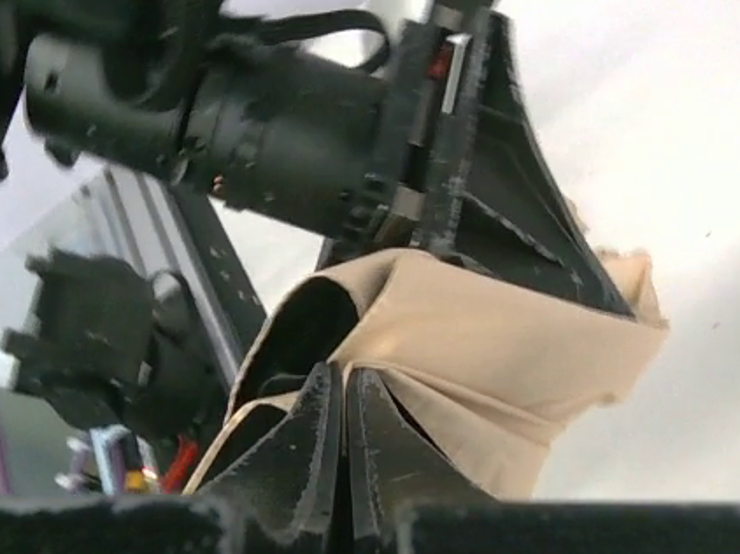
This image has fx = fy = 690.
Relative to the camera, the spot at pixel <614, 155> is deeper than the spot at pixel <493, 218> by 232 mm.
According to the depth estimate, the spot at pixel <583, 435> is 368 mm from the camera.
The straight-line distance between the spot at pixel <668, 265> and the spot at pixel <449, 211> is 250 mm.
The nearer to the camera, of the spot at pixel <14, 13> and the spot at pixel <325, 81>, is the spot at pixel <14, 13>.
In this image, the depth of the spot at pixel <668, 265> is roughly 394 mm.
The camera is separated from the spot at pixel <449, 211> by 193 mm.
